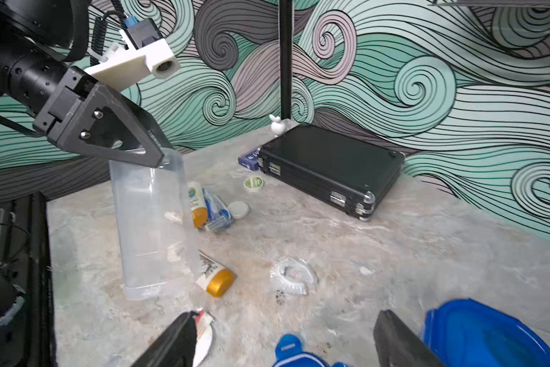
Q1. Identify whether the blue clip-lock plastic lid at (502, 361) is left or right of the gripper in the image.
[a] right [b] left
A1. [a]

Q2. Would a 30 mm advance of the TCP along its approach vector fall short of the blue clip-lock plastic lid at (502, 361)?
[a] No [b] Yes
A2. [b]

